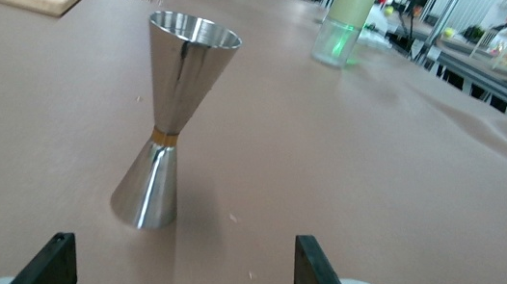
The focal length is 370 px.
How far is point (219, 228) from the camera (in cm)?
22.9
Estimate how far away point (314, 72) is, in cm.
64.1
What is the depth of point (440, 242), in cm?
28.8
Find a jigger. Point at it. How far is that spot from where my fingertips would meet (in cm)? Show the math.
Where the fingertips would meet: pixel (187, 241), depth ≈ 16.4 cm
Jigger: pixel (193, 48), depth ≈ 16.4 cm
Forward = object depth − fingertip depth = 16.4 − 16.4 = 0.0 cm
Right of the fingertips ≈ 0.3 cm
Down from the fingertips ≈ -8.5 cm
Distance = √(forward² + right² + down²) = √(0.0² + 0.3² + (-8.5)²) = 8.5 cm
